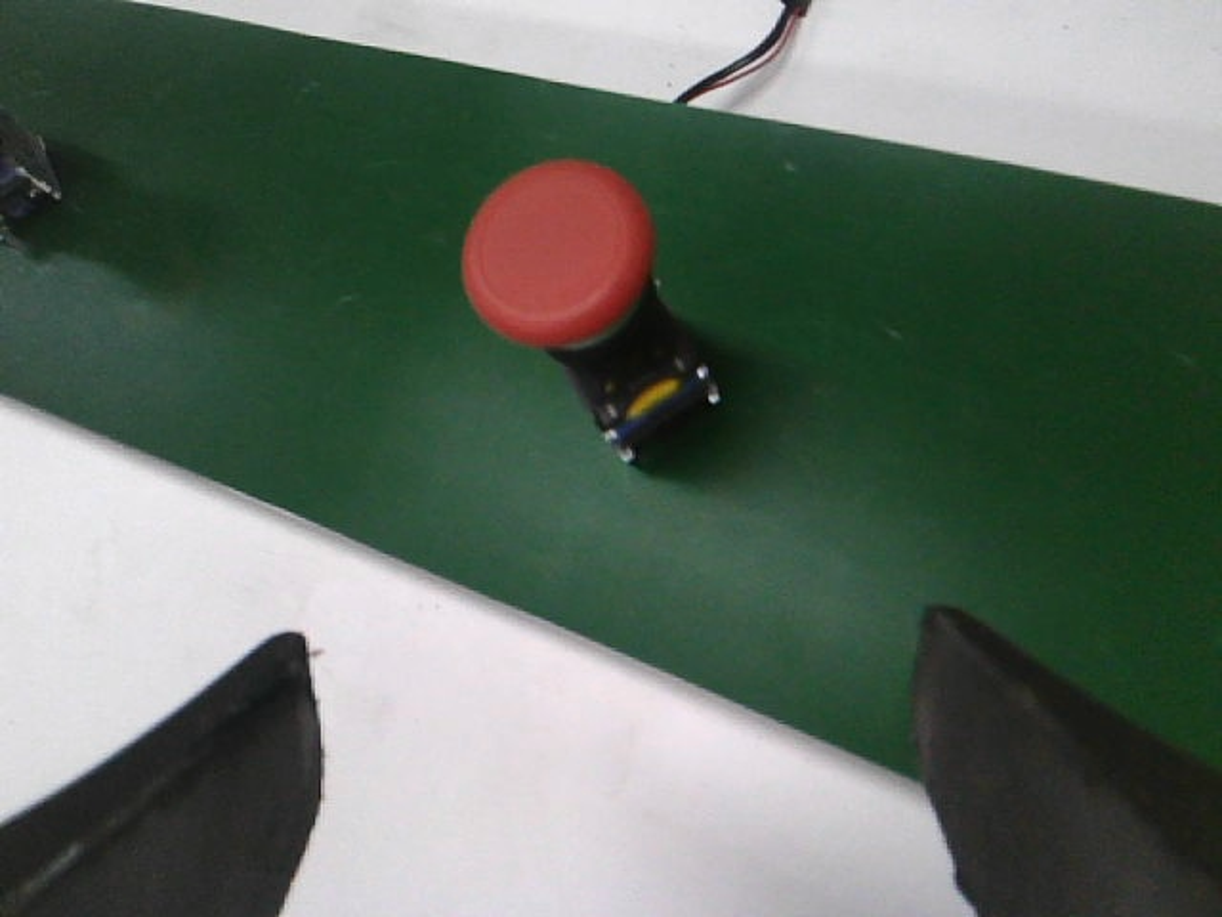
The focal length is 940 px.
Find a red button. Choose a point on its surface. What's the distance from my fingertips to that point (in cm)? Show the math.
Where the fingertips would meet: at (629, 694), depth: about 11.7 cm
Red button: at (558, 253), depth: about 17.4 cm
Ahead = object depth - fingertip depth = 17.4 - 11.7 = 5.7 cm
Right of the fingertips: about -1.2 cm
Down from the fingertips: about -6.6 cm
Total distance = sqrt(ahead^2 + right^2 + down^2) = sqrt(5.7^2 + (-1.2)^2 + (-6.6)^2) = 8.8 cm
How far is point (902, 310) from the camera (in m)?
0.233
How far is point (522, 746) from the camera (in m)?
0.293
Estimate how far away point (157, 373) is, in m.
0.287
